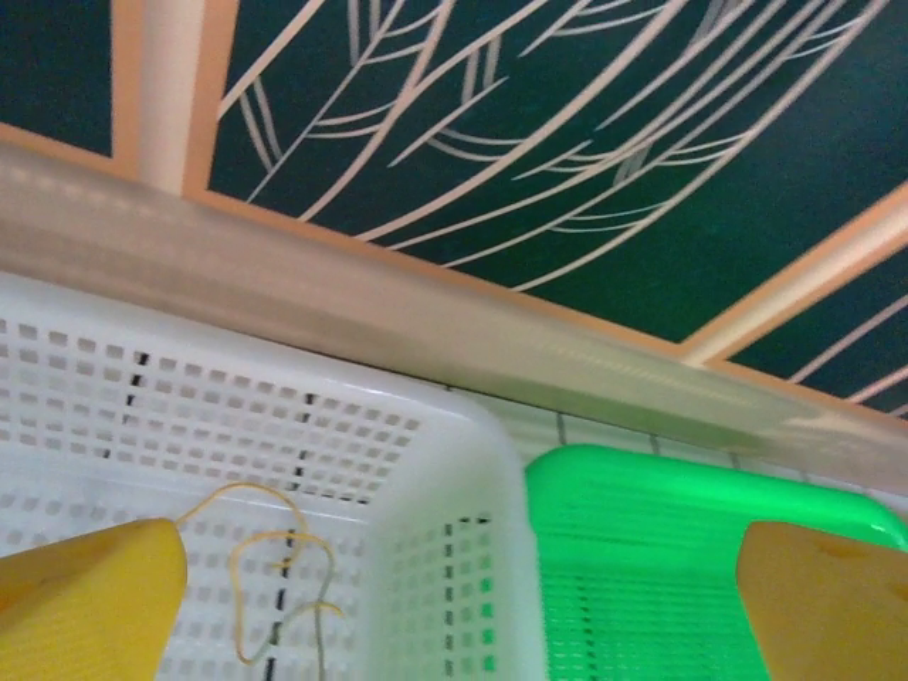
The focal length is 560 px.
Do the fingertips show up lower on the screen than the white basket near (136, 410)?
Yes
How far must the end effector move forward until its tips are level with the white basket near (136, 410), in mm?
153 millimeters
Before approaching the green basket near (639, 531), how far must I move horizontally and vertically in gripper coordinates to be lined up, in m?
Right: 0.125 meters, then down: 0.210 meters
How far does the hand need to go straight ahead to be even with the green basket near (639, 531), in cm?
21.5 centimeters
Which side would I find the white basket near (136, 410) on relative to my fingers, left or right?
Left
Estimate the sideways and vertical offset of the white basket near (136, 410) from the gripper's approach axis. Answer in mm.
Left: 152 millimeters, then down: 74 millimeters
